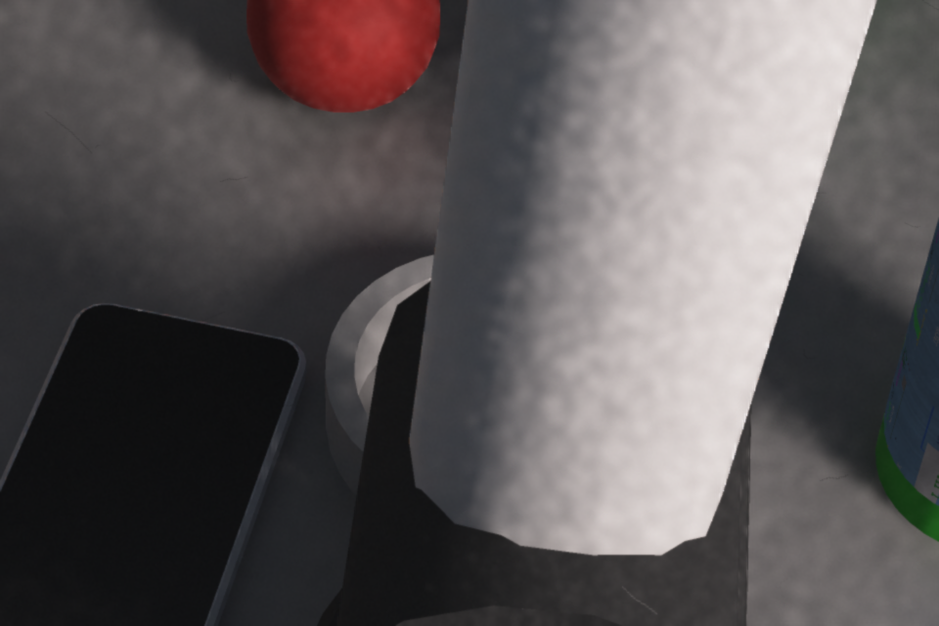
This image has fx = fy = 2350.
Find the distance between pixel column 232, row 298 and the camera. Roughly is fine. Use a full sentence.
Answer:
The z-distance from the camera to pixel column 232, row 298 is 72 centimeters.
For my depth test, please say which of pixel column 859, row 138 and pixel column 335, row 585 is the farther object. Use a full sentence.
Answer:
Checking pixel column 859, row 138 against pixel column 335, row 585, the farther from the camera turns out to be pixel column 859, row 138.
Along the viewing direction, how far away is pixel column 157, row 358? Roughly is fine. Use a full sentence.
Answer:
Relative to the camera, pixel column 157, row 358 sits at a depth of 69 centimeters.
